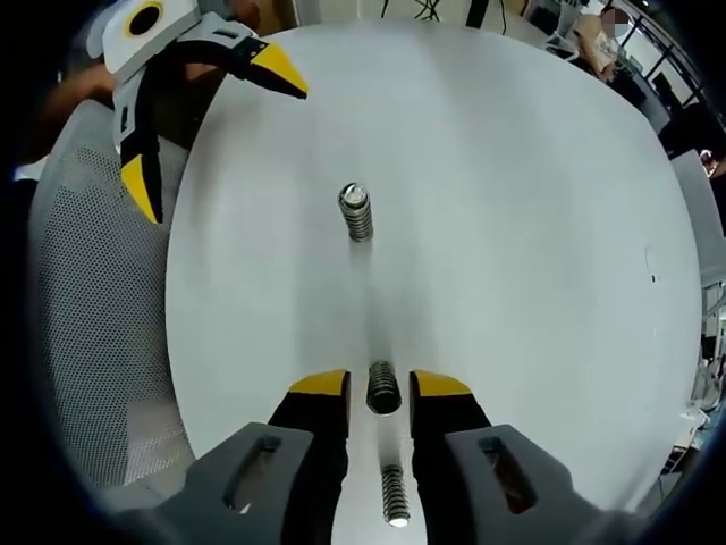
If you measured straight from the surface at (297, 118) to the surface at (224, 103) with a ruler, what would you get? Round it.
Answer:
13cm
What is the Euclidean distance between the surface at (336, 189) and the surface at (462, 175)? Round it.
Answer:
10cm
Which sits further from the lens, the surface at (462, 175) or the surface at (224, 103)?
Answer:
The surface at (224, 103)
